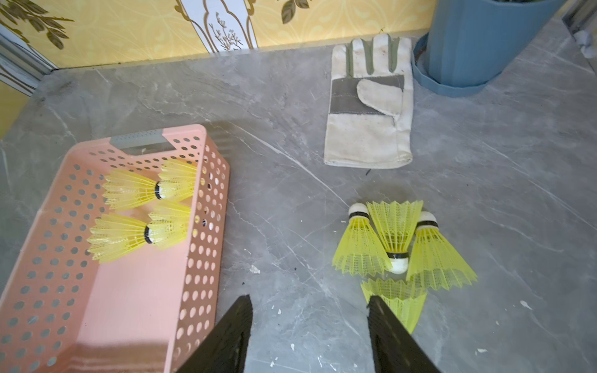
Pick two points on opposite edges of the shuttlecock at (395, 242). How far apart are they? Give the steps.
Physical size ~ 7.6 cm
Opposite edges: (395, 201), (396, 273)
Size in the image = sqrt((396 - 395)**2 + (273 - 201)**2) = 72 px
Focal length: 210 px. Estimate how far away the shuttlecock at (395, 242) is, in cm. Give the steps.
Depth = focal length * physical size / size in the image = 210 * 7.6 / 72 = 22.2 cm
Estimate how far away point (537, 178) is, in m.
0.273
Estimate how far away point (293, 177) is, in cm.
32.4
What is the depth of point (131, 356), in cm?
26.2
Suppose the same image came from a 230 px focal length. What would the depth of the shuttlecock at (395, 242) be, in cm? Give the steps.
Depth = focal length * physical size / size in the image = 230 * 7.6 / 72 = 24.3 cm
